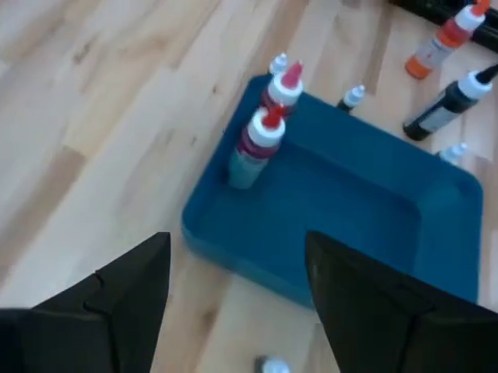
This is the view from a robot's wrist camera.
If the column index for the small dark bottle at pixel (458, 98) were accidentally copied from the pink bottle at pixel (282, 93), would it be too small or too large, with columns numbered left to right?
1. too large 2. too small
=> 2. too small
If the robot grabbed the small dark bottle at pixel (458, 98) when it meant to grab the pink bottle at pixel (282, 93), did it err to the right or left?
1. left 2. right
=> 2. right
